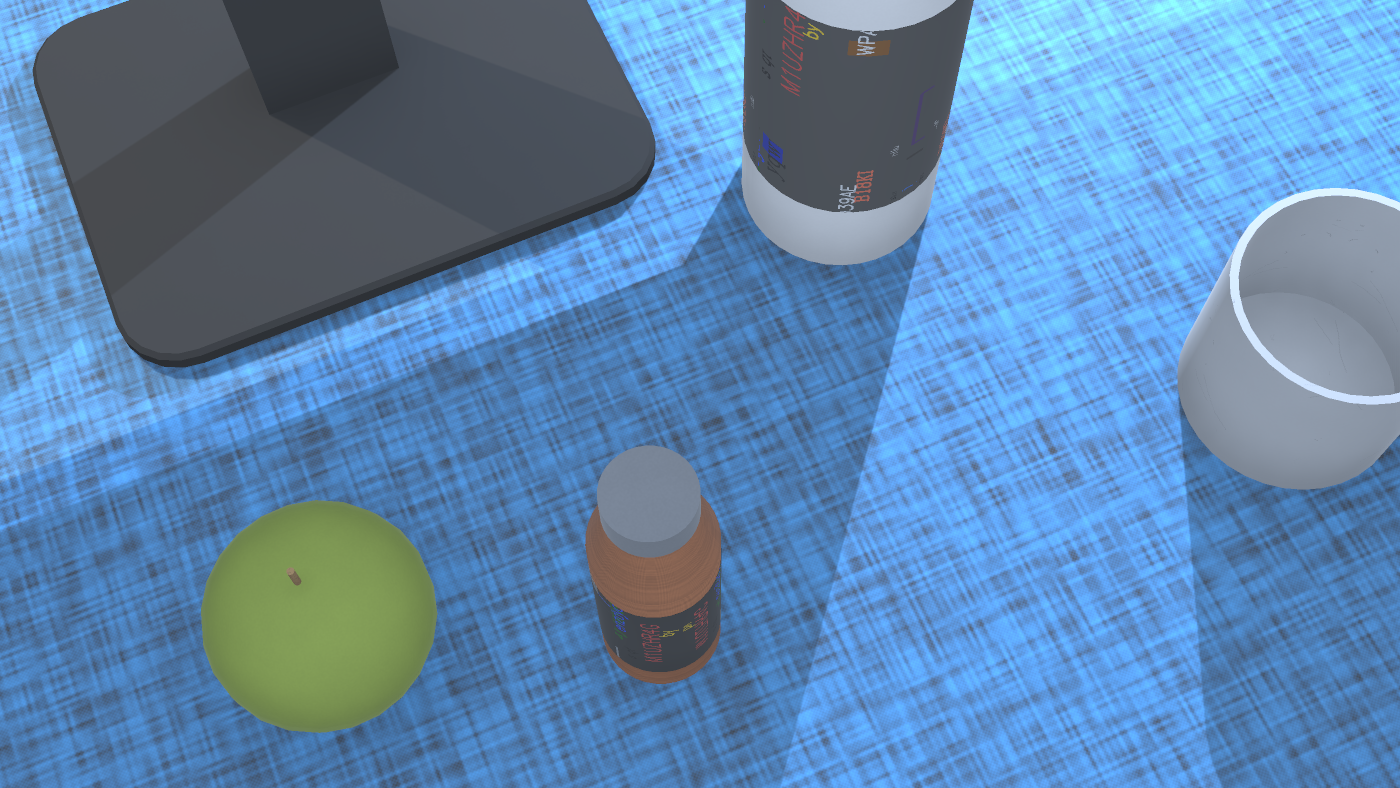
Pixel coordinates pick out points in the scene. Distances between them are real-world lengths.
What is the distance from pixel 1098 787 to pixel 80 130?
462mm

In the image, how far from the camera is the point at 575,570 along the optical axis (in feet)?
2.081

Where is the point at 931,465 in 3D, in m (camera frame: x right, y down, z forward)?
(0.085, 0.026, 0.650)

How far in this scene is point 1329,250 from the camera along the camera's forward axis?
0.642 metres

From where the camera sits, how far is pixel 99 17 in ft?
2.382

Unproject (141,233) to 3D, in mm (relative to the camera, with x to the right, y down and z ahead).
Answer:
(-216, -62, 683)

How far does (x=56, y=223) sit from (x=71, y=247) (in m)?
0.013

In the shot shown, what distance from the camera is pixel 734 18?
0.735m

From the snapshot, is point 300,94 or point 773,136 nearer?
point 773,136

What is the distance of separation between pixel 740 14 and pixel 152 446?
29.4cm

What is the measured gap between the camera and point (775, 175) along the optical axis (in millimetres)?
646

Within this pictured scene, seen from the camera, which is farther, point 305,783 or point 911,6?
point 305,783

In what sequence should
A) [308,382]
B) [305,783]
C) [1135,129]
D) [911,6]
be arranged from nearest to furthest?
[911,6]
[305,783]
[308,382]
[1135,129]

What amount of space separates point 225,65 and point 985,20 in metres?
0.312

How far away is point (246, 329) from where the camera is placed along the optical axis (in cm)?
66.5

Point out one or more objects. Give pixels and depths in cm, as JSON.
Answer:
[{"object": "bottle", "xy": [655, 566], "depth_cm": 52.2}]

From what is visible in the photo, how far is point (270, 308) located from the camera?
2.194ft

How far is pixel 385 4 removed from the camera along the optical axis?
0.727 metres
